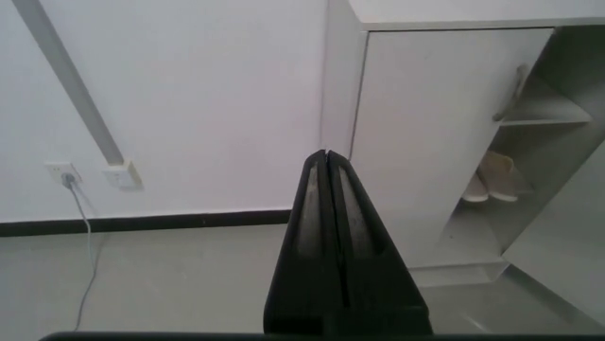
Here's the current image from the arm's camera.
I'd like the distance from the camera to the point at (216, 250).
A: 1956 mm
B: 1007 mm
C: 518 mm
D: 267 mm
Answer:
B: 1007 mm
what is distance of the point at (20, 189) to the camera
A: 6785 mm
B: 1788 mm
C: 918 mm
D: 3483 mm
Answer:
C: 918 mm
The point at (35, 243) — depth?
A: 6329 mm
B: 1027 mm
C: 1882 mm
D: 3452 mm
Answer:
B: 1027 mm
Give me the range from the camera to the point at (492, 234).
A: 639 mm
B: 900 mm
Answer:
B: 900 mm
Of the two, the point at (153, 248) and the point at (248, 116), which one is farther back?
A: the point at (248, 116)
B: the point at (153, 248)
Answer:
B: the point at (153, 248)
